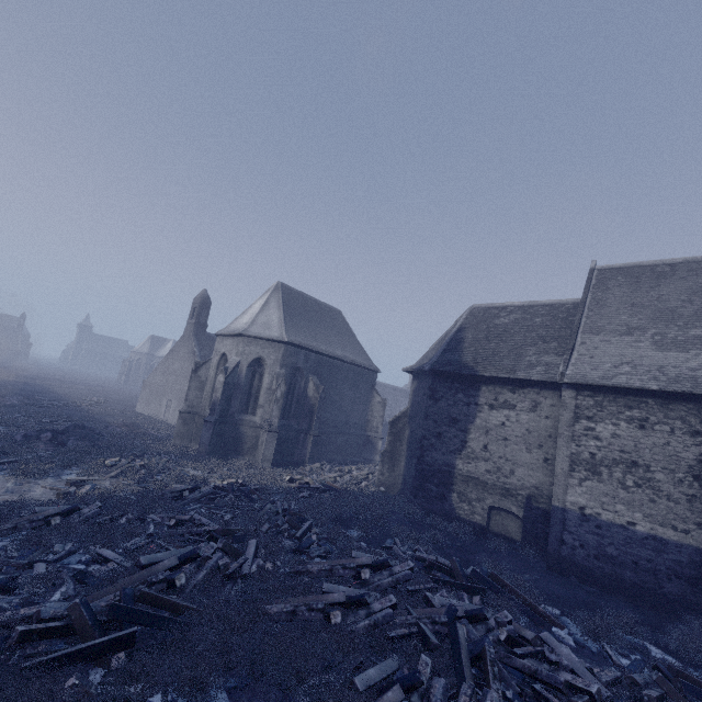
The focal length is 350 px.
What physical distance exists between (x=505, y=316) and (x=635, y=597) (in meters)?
12.6

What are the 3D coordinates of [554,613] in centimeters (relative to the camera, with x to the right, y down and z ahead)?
(539, 696, 930)

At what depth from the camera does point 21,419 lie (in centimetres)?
2114

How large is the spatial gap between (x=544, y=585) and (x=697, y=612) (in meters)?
4.01

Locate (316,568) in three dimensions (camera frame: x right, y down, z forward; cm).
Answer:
(-88, 554, 894)

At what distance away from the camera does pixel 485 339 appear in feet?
59.5

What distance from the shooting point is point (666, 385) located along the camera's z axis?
1164cm

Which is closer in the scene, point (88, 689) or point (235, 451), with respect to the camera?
point (88, 689)

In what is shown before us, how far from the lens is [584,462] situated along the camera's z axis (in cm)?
1284

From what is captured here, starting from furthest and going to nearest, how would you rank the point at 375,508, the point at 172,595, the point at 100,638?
the point at 375,508 > the point at 172,595 > the point at 100,638

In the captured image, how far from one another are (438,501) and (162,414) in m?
27.7

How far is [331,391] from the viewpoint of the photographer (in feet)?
82.7

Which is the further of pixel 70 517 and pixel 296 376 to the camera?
pixel 296 376

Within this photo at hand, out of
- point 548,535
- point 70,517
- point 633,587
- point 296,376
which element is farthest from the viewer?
point 296,376

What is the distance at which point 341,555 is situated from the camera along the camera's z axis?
1023 cm

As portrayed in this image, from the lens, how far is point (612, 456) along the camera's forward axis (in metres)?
12.4

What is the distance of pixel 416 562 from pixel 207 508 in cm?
740

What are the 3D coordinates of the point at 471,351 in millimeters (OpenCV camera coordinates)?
(6085, 28, 17781)

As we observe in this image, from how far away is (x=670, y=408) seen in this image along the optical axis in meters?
11.7

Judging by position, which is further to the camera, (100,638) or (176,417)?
(176,417)

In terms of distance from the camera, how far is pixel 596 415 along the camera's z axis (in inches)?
509

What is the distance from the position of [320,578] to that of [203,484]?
8.12 meters

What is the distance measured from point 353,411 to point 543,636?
2004 centimetres
